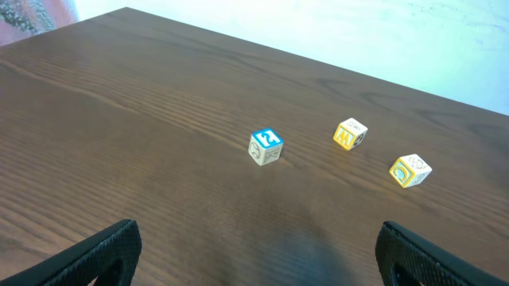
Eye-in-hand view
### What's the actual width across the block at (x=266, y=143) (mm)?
43mm.

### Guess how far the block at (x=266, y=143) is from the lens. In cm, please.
30.3cm.

